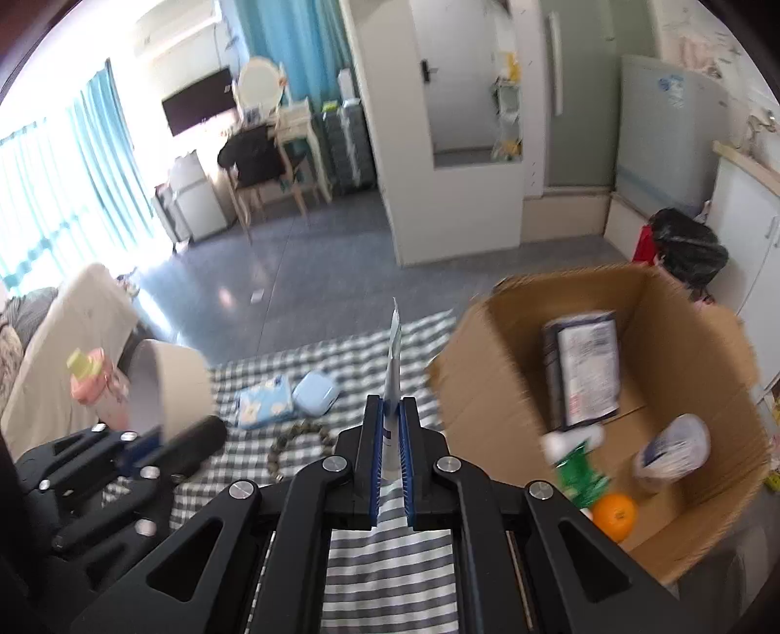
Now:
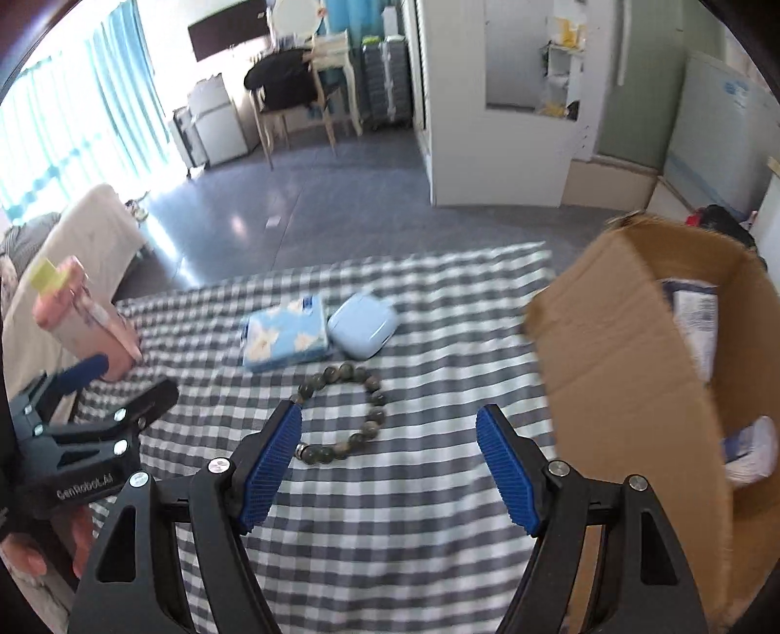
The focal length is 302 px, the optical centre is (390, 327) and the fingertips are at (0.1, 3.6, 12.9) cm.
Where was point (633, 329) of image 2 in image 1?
[486, 377]
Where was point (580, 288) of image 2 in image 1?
[459, 350]
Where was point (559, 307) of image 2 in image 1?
[449, 365]
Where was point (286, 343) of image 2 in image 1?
[266, 410]
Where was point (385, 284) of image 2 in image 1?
[331, 362]
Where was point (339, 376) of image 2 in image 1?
[302, 430]
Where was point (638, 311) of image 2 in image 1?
[489, 363]
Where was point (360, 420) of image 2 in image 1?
[317, 457]
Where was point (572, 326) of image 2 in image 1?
[456, 378]
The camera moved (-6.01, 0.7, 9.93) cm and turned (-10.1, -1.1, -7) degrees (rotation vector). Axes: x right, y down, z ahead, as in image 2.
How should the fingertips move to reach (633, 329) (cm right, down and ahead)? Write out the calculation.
In image 1: (486, 377)
Lens distortion: too large to triangulate
Depth by eye ≈ 12.8 cm
Right of the camera ≈ 13.6 cm
Down from the camera ≈ 0.1 cm
From the fingertips = (right, down, depth) − fingertips = (13.6, 0.1, 12.8) − (0.1, 3.6, 12.9) = (13.5, -3.5, -0.1) cm
Between the fingers? no
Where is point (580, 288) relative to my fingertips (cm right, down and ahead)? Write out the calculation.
In image 1: (459, 350)
Lens distortion: too large to triangulate
Depth by eye ≈ 17.4 cm
Right of the camera ≈ 12.9 cm
Down from the camera ≈ -2.6 cm
From the fingertips = (right, down, depth) − fingertips = (12.9, -2.6, 17.4) − (0.1, 3.6, 12.9) = (12.8, -6.2, 4.5) cm
Between the fingers? no
